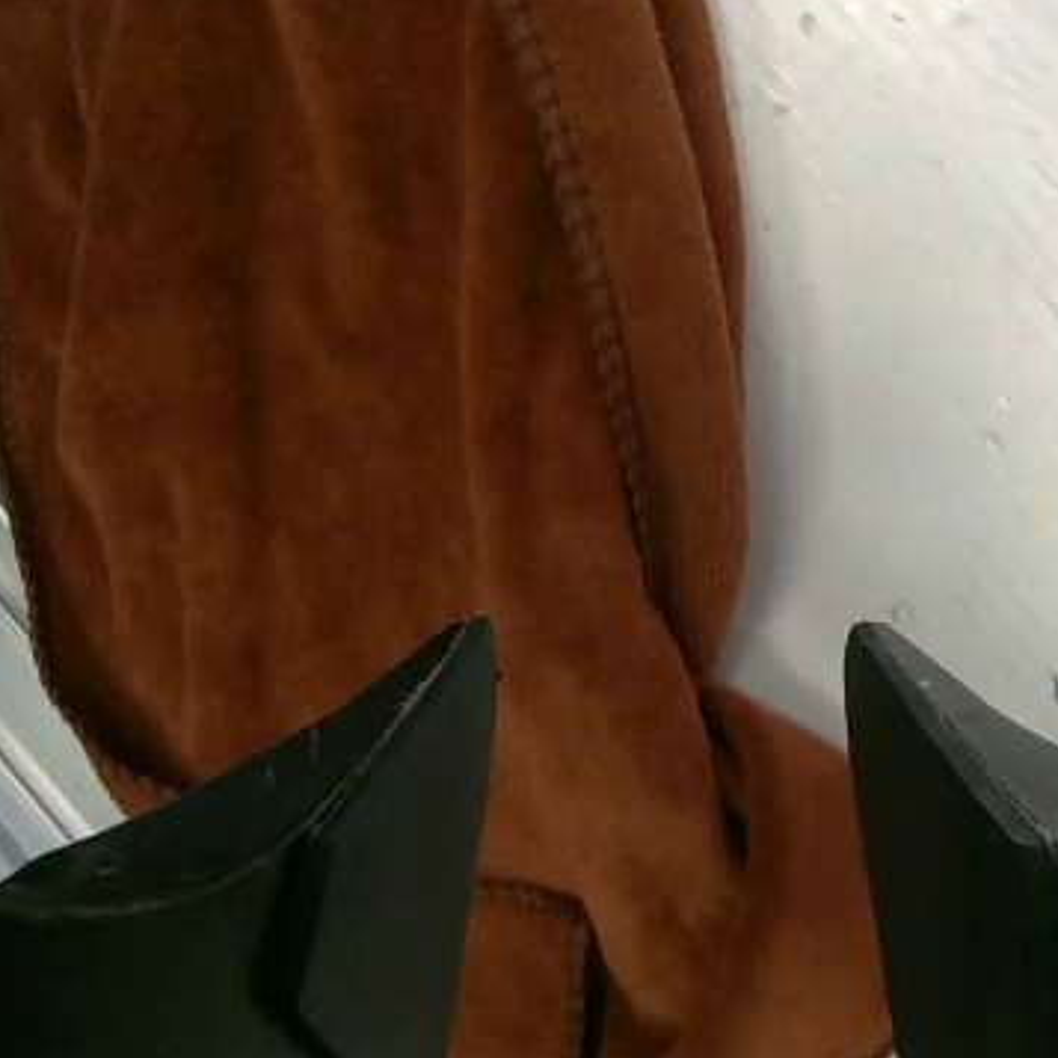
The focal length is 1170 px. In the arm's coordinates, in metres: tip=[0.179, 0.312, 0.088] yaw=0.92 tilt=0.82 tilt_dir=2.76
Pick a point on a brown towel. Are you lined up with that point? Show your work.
Brown towel: at (348, 152)
Where the gripper would land if lowered straight down: (778, 571)
Offset right in the image ≈ -0.083 m
Offset up in the image ≈ 0.080 m
Image right, in the arm's axes = (cos(yaw), sin(yaw)) = (cos(0.92), sin(0.92)) = (0.606, 0.796)
Image up, in the arm's axes = (-sin(yaw), cos(yaw)) = (-0.796, 0.606)
Move = offset right · image right + offset up · image up = -0.083 · (0.606, 0.796) + 0.080 · (-0.796, 0.606) = (-0.114, -0.018) m
Target = tip + move = (0.179, 0.312) + (-0.114, -0.018) = (0.065, 0.294) m
Length of the move = √((-0.114)² + (-0.018)²) = 0.115 m
Lined up (within 0.02 m)? 0.115 ≥ 0.02, so no
